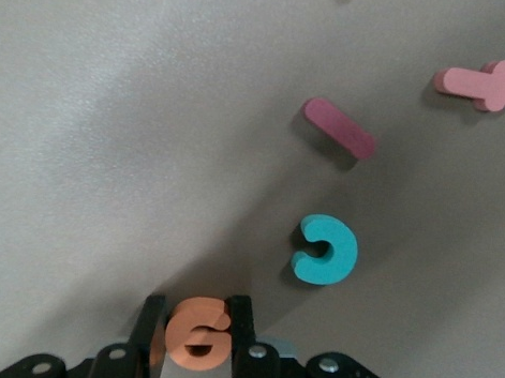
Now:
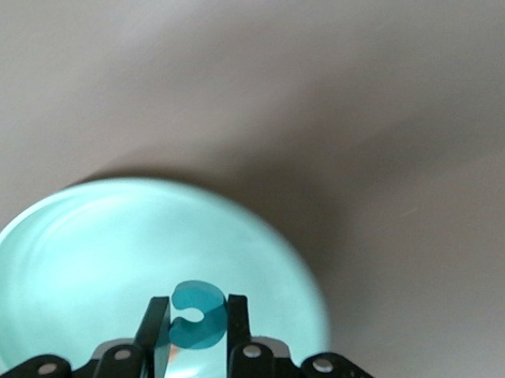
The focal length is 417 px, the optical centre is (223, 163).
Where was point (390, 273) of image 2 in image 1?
out of view
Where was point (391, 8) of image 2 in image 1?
out of view
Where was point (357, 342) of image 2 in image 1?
out of view
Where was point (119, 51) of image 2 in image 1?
out of view
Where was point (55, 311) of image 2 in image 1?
out of view
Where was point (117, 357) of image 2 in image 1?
on the gripper
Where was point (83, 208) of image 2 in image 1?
out of view
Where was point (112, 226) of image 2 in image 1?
out of view
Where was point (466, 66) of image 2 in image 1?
[17, 330]
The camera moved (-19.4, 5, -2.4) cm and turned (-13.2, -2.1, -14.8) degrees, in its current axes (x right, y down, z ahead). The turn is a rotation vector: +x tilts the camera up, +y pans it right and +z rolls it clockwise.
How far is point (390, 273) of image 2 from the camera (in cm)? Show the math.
In image 1: out of view, so can't triangulate
Estimated depth ≈ 23.1 cm
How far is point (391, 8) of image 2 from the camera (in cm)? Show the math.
In image 1: out of view, so can't triangulate
Estimated depth ≈ 18.4 cm
